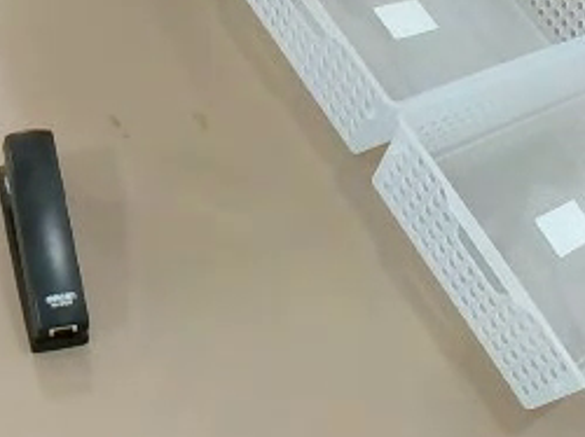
Q: Looking at this picture, how long is the small black stapler at pixel (29, 181)?
(1) 11.8 centimeters
(2) 25.5 centimeters
A: 1
Q: What's the depth of the small black stapler at pixel (29, 181) in this frame?
(1) 21.2 centimeters
(2) 10.5 centimeters
(3) 42.9 centimeters
A: 3
